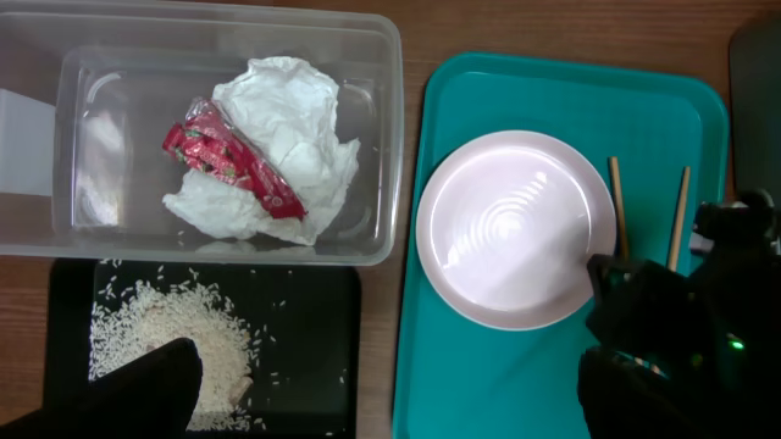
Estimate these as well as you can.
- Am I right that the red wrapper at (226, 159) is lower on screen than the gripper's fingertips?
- No.
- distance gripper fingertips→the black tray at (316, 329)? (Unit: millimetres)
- Around 306 millimetres to the black tray at (316, 329).
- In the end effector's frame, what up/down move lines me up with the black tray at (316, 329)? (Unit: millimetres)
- Move the gripper 192 millimetres down.
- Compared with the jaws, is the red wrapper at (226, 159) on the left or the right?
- Left, I think.
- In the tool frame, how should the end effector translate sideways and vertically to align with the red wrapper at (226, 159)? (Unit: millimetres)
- It's 147 millimetres left and 34 millimetres down.
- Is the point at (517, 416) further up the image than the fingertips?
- No.
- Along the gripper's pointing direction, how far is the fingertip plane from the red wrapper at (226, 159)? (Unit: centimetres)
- About 26.9 centimetres.
